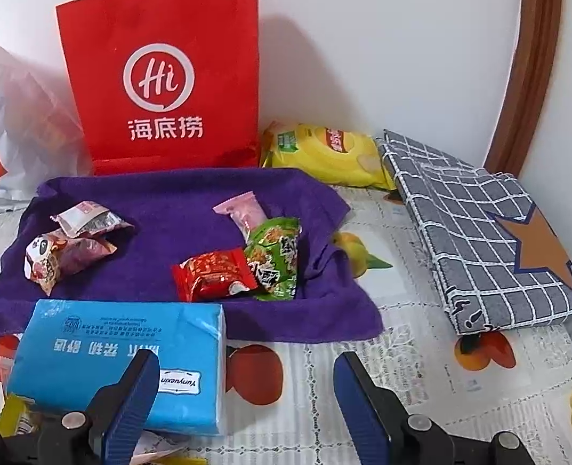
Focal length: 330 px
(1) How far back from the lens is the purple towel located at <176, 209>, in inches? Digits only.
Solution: 15.0
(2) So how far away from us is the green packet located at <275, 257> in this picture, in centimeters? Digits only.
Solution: 27.6
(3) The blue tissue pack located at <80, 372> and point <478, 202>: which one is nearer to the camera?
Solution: blue tissue pack located at <80, 372>
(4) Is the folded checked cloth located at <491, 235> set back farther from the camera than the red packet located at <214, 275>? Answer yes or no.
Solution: Yes
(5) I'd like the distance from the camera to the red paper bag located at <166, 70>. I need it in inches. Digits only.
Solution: 12.5
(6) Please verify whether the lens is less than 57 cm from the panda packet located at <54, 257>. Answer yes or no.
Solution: Yes
